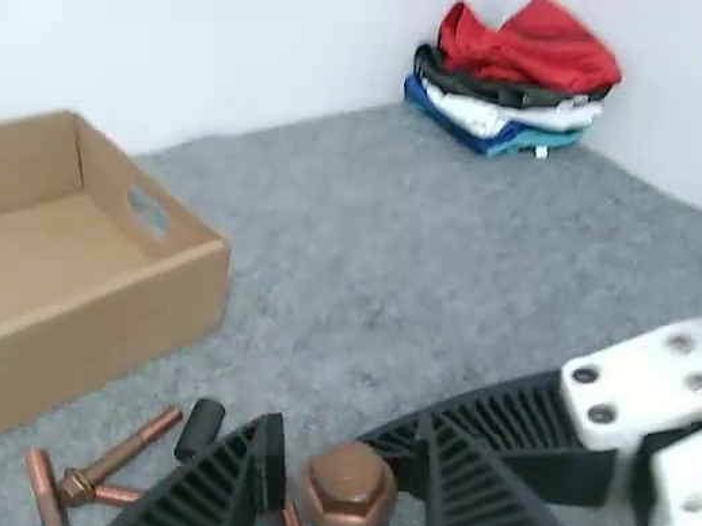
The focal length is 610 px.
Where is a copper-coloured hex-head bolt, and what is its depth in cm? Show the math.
Pixel: (347, 487)
Opposite edges: (302, 490), (396, 490)
Size in the image = 396 − 302 = 94 px
True size ≈ 2.0 cm
Depth = focal length × true size ÷ size in the image = 610 × 2.0 ÷ 94 = 13.0 cm
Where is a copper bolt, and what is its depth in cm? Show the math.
Pixel: (76, 484)
Opposite edges: (63, 499), (150, 420)
Size in the image = √((150 − 63)² + (499 − 420)²) = 118 px
True size ≈ 5.9 cm
Depth = focal length × true size ÷ size in the image = 610 × 5.9 ÷ 118 = 30.5 cm
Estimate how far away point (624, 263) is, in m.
0.540
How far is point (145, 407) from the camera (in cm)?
34.9
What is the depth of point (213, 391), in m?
0.366
